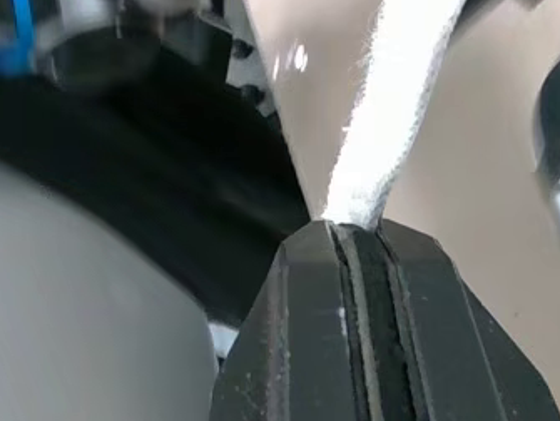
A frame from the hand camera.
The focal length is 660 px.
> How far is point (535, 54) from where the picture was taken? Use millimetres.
225 mm
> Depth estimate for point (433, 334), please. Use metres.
0.065 m
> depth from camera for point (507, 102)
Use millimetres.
229 mm
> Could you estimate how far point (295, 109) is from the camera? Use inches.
13.0 in
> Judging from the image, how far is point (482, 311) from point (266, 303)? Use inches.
0.9 in
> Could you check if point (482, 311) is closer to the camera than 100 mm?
Yes
